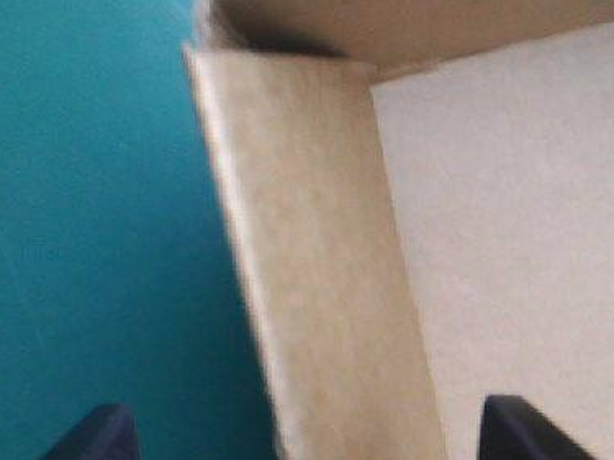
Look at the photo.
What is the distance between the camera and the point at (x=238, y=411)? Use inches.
Approx. 8.3in.
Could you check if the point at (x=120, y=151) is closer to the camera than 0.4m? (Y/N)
Y.
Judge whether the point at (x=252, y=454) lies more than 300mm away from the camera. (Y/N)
N.
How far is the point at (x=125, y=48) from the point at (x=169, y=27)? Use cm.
Approx. 1.2cm.
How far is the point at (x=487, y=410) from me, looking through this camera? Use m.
Approx. 0.113m.
